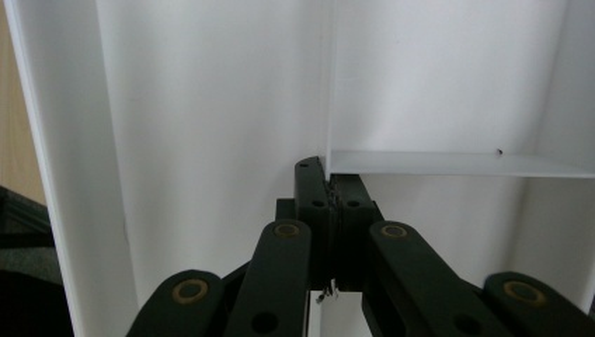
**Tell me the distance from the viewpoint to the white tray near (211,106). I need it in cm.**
Estimated at 16.2 centimetres.

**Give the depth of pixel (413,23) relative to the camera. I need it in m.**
The camera is 0.140 metres from pixel (413,23).

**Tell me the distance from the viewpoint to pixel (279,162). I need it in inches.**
I'd estimate 6.6 inches.

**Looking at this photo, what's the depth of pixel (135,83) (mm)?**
Roughly 161 millimetres from the viewpoint.

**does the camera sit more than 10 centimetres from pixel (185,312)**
no

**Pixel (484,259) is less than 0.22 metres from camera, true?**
yes

